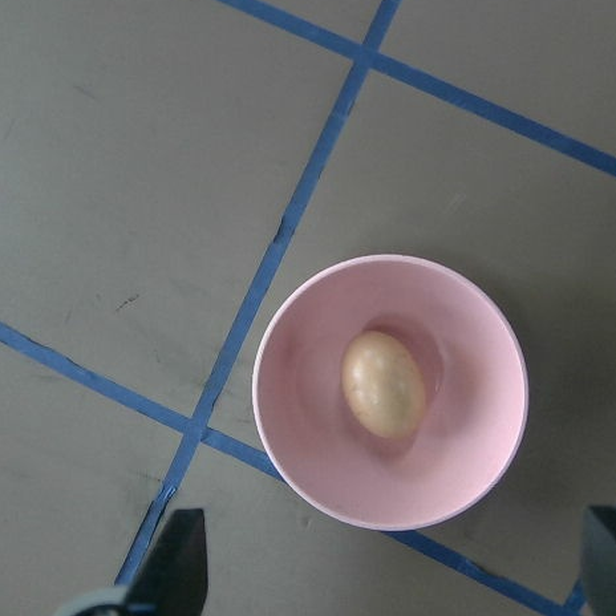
approach-axis distance from fingertips to the tan egg (inches) = 6.8
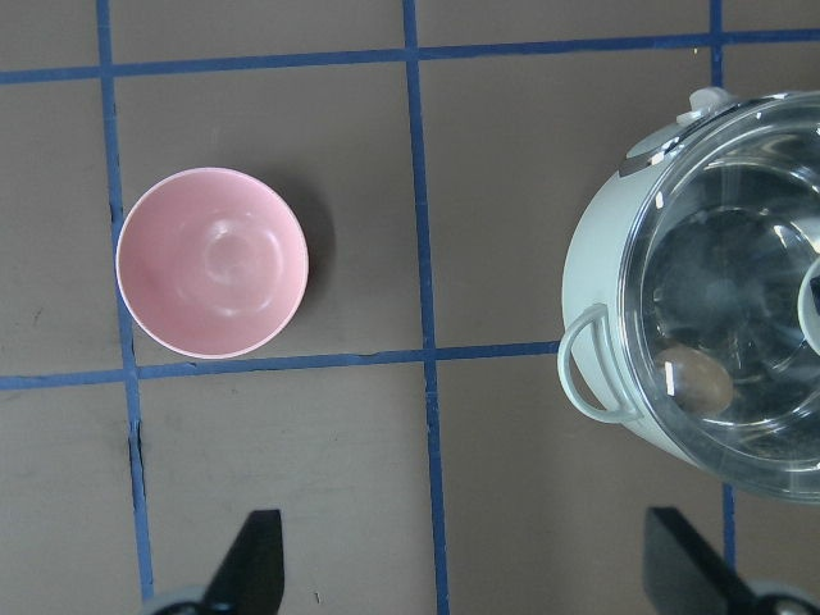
approach-axis distance from fingertips to the tan egg (inches) = 9.8
